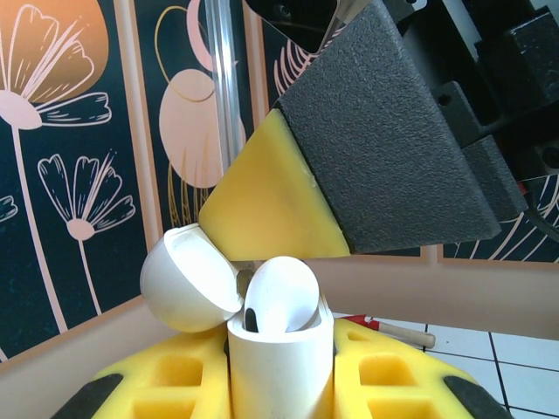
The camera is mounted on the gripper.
The distance from the camera to the white case seen at (279, 360) is 5.9 cm.
The range from the camera to the surface at (348, 92) is 7.0 cm.
The surface at (229, 92) has a depth from the camera of 79.3 cm.
In camera coordinates, the surface at (431, 185) has a depth of 7.1 cm.
The real-world distance between the surface at (229, 92) and the surface at (348, 92) is approximately 77.4 cm.
The actual distance between the surface at (17, 270) and the surface at (388, 362) is close to 49.2 cm.
From the camera's viewpoint, the closer of the surface at (543, 196) and the surface at (17, 270) is the surface at (17, 270).
The depth of the surface at (121, 132) is 56.3 cm.
